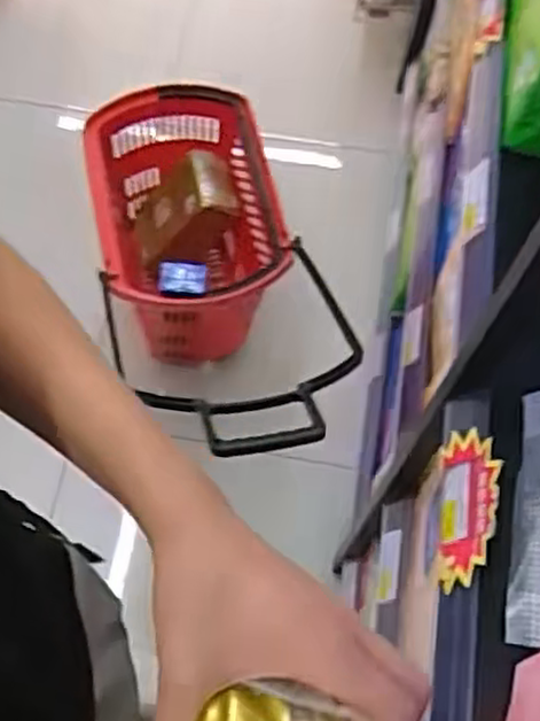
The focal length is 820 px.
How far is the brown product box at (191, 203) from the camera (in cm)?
162.5
